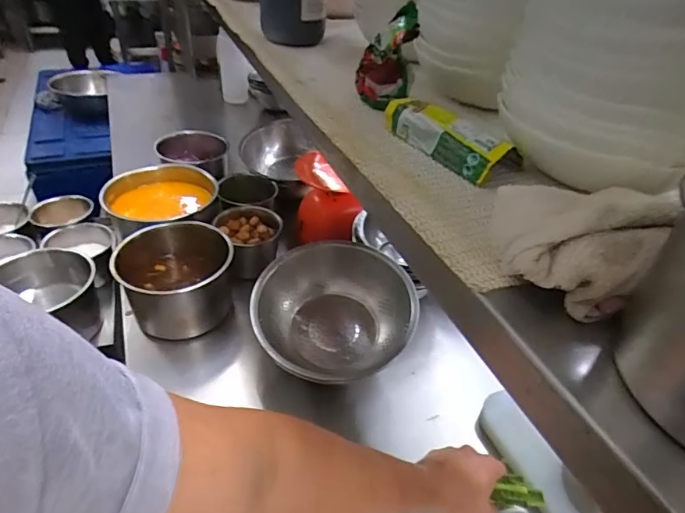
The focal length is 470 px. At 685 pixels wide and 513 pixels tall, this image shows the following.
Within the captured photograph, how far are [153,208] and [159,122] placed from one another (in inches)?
26.57

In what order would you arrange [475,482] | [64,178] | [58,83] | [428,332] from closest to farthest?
[475,482] < [428,332] < [64,178] < [58,83]

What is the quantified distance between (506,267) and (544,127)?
135 millimetres

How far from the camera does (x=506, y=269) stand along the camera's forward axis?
25.9 centimetres

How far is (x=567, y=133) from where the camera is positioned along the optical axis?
0.316 meters

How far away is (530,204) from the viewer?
0.258 metres

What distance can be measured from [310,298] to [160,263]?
0.873 feet

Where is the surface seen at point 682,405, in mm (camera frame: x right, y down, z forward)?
(149, 66, 205)

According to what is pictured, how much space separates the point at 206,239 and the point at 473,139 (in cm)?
55.9

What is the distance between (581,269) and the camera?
0.228 meters

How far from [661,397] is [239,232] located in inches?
29.23

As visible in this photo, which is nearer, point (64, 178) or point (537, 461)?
point (537, 461)

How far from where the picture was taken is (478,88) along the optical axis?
1.494ft

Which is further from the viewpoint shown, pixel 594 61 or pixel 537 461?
pixel 537 461

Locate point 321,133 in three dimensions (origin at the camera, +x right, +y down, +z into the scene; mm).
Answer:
(-19, -112, 425)

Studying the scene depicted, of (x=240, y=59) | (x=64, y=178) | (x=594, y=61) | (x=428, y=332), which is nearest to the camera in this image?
(x=594, y=61)

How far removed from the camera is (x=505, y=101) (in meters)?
0.362

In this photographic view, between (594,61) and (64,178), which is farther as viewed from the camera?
(64,178)

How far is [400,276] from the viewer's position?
0.709 m

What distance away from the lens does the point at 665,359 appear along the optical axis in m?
0.209

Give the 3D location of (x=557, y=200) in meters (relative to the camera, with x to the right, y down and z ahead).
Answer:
(0.115, -0.030, 0.250)

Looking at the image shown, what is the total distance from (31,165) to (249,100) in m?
0.890

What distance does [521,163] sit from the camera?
367 millimetres
